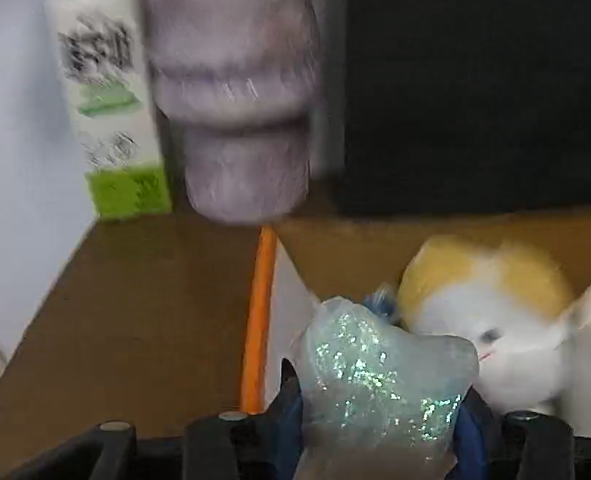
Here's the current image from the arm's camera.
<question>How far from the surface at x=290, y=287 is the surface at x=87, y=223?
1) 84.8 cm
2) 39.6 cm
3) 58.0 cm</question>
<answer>2</answer>
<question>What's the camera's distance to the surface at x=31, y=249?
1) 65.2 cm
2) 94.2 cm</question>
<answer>1</answer>
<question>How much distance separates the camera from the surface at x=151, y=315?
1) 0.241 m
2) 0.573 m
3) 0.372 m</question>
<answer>3</answer>
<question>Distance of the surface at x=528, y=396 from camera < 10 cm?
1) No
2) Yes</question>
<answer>1</answer>
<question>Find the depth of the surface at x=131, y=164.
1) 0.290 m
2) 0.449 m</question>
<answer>2</answer>
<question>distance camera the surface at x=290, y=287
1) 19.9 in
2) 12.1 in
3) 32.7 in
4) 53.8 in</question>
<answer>2</answer>
